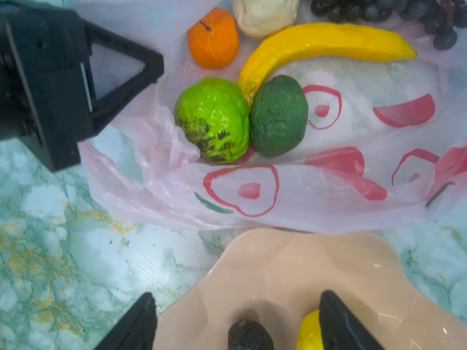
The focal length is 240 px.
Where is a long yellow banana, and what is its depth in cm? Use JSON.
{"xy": [307, 40], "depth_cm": 23.5}
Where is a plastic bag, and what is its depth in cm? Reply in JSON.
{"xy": [466, 116], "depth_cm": 25.1}
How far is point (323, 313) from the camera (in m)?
0.089
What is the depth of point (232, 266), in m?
0.204
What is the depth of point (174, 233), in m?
0.254
